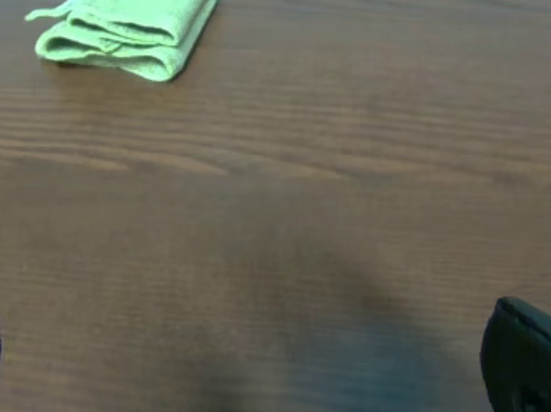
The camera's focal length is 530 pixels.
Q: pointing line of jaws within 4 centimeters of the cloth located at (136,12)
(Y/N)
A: N
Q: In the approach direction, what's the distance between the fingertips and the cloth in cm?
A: Roughly 33.4 centimeters.
